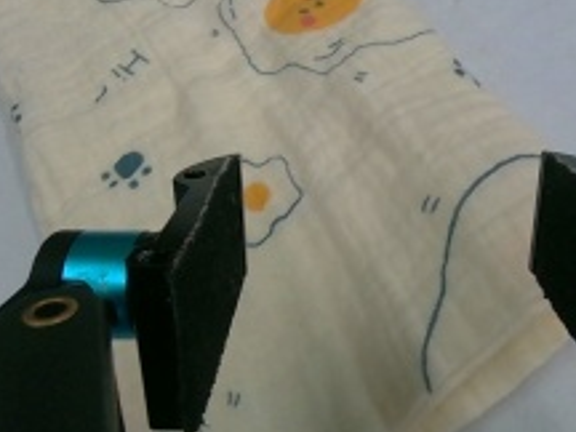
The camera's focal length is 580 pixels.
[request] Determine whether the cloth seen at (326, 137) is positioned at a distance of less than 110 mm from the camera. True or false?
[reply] False
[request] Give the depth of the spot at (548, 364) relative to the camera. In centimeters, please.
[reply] 13.6
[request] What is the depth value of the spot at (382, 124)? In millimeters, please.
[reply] 167
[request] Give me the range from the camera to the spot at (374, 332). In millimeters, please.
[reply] 151
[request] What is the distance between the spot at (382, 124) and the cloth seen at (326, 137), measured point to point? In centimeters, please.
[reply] 2.3
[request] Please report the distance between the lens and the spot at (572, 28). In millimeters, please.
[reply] 181
